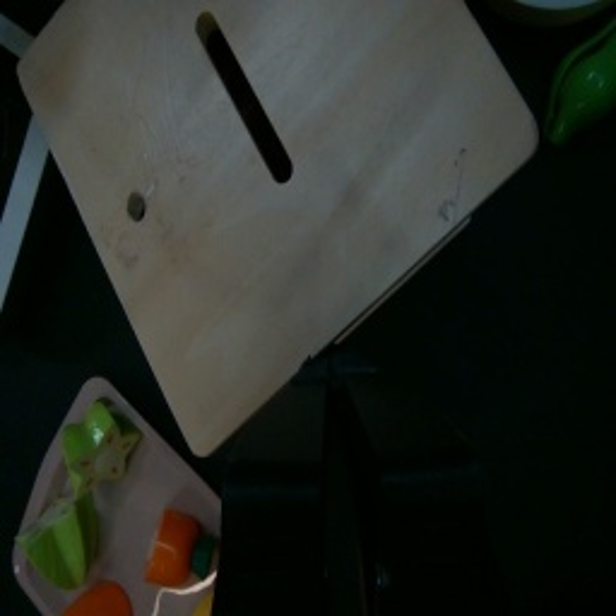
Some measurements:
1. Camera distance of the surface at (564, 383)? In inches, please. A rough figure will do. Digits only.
9
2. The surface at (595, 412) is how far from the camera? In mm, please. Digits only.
214
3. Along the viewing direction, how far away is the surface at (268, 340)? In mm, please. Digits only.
130
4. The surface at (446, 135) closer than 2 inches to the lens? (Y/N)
N
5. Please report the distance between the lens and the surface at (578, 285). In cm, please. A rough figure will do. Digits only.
22
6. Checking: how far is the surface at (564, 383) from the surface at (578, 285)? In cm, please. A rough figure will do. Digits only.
4
